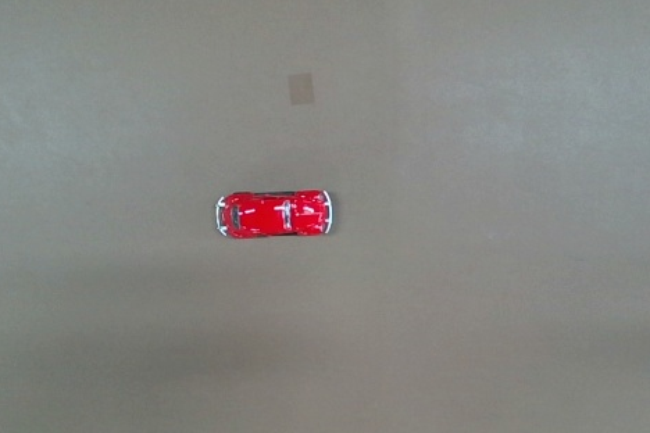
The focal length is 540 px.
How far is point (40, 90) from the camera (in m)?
0.543
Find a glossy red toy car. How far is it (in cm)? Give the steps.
Location: (288, 213)
Endpoints: (215, 216), (331, 212)
Size in pixels = sqrt((331 - 215)^2 + (216 - 212)^2) = 116 px
Physical size: about 11.9 cm
Distance from the camera = focal length * physical size / size in pixels = 540 * 11.9 / 116 = 55.4 cm
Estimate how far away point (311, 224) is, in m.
0.540
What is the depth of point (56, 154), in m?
0.553
